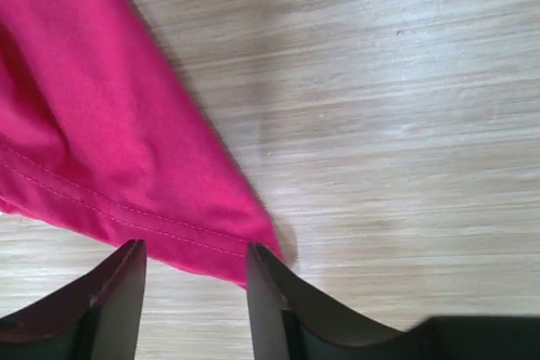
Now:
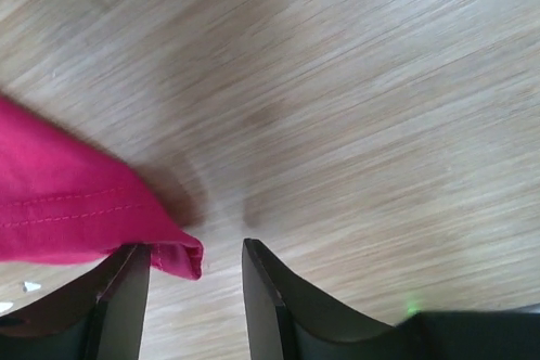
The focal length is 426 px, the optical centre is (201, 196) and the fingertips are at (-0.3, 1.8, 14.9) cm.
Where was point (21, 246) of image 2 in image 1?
[179, 256]
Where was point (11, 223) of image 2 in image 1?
[176, 236]
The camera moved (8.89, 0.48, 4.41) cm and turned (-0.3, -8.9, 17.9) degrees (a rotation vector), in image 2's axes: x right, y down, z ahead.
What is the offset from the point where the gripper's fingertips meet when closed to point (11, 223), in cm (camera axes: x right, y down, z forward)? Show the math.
Match in image 1: (176, 236)
Lens distortion: small
With the camera's turn undone = (176, 236) rotated by (0.3, 8.9, -17.9) degrees = (255, 229)
Disparity in x = 255 - 11 = 244 px
Pixels from centre = 255 - 201 = 54 px
Depth = (focal length · move right - pixels from centre · move ahead) / disparity = (426 · 8.89 - 54 · 4.41) / 244 = (3787.14 - 238.14) / 244 = 3549 / 244 = 14.5 cm
Right of the camera = (x - centre x) · depth / focal length = (11 - 201) · 14.5 / 426 = -6.5 cm
Down from the camera = (y - centre y) · depth / focal length = (223 - 196) · 14.5 / 426 = 0.9 cm
Offset = (right, down, depth) - fingertips = (-6.5, 0.9, 14.5) - (-0.3, 1.8, 14.9) = (-6.2, -0.9, -0.4) cm
Between the fingers? no
